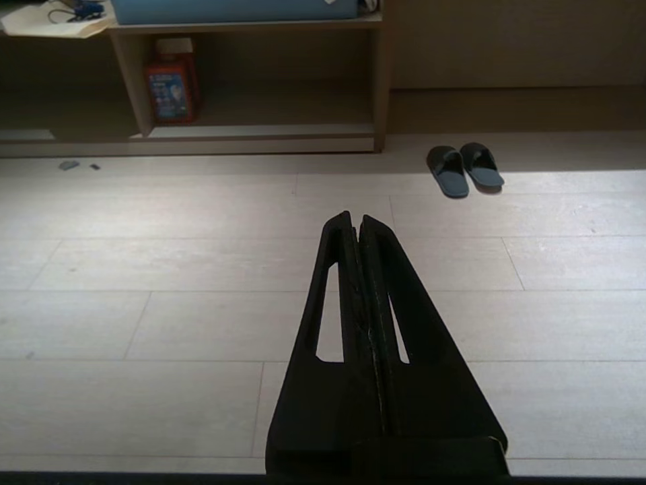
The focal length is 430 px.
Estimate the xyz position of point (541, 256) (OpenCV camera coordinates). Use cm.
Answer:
(56.3, 3.5, 111.1)

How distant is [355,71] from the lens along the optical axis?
1811 millimetres

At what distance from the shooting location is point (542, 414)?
2.637 feet

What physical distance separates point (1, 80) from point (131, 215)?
1.17 metres

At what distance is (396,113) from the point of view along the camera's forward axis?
1.72 meters

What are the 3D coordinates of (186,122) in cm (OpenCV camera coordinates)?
(-49.0, -43.2, 155.7)

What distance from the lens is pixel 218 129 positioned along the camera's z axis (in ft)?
4.96

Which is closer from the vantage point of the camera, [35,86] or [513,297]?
[513,297]

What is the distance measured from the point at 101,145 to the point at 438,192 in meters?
1.15

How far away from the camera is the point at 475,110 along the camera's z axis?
5.684ft

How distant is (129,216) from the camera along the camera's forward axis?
1.27 m

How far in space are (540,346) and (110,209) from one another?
1.21 meters

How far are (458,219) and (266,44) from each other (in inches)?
42.61

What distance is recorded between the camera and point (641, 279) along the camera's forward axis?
1044 mm

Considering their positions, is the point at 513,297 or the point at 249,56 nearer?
the point at 513,297

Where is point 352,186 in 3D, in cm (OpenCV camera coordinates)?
(9.3, -17.4, 135.7)

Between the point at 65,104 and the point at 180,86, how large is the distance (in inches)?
22.26

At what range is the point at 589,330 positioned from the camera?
940 millimetres

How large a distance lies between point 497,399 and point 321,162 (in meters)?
0.92

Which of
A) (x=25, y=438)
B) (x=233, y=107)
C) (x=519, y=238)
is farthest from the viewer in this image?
(x=233, y=107)

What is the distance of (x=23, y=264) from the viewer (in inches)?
44.42

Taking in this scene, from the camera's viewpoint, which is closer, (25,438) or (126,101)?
(25,438)

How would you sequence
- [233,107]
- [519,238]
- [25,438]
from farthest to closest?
[233,107] → [519,238] → [25,438]
